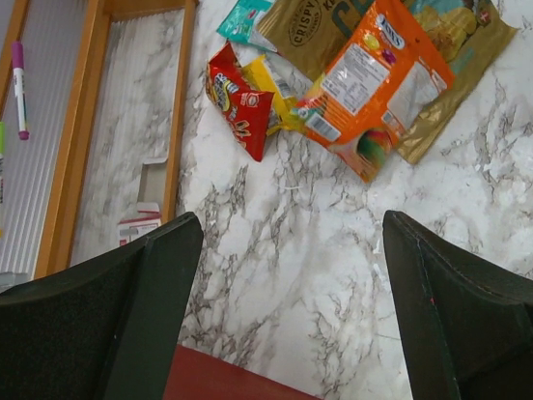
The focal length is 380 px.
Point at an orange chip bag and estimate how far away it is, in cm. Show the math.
Position in the image: (388, 71)
Opposite edges: (330, 151), (422, 30)
Size in pixels = √((422 − 330)² + (151 − 30)²) = 152 px
Actual size ≈ 16.0 cm
Depth = focal length × actual size / size in pixels = 380 × 16.0 / 152 = 40.0 cm
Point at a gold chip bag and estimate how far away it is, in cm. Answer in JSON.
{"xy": [313, 17], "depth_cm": 35.4}
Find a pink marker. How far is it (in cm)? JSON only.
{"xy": [17, 47], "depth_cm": 47.5}
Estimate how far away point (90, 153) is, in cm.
60.6
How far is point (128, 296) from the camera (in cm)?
8.9
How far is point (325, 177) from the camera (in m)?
0.495
